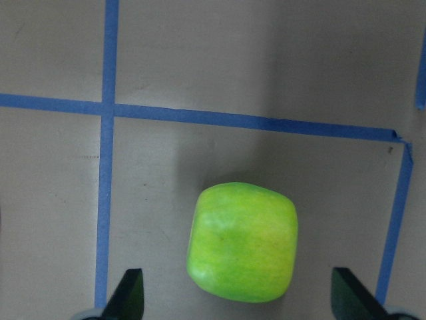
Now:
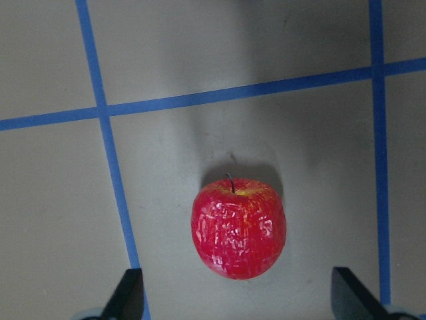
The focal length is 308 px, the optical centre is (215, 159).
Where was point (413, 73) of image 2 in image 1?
[138, 119]
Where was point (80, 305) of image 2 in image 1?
out of view
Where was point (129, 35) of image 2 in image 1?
out of view
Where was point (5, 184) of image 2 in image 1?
out of view
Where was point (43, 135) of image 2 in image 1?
out of view
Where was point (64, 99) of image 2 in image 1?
out of view
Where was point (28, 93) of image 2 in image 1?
out of view
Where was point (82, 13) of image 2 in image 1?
out of view
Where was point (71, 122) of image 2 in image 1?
out of view
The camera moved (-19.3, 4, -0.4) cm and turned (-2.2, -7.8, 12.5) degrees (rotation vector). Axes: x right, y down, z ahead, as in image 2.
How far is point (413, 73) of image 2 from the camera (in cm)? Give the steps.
Match in image 1: (138, 119)
Lens distortion: small
With the camera's turn undone = (138, 119) rotated by (2.2, 7.8, -12.5) degrees = (173, 121)
Disparity in x = 173 − 413 = -240 px
Pixels from centre = 173 − 215 = -42 px
Depth = (focal length × move right − pixels from centre × move ahead) ÷ disparity = (308 × (-19.3) − (-42) × (-0.4)) ÷ (-240) = (-5944.4 − 16.8) ÷ (-240) = -5961.2 ÷ (-240) = 24.8 cm
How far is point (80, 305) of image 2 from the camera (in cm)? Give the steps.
Match in image 1: out of view, so can't triangulate
Depth by eye ≈ 32.6 cm
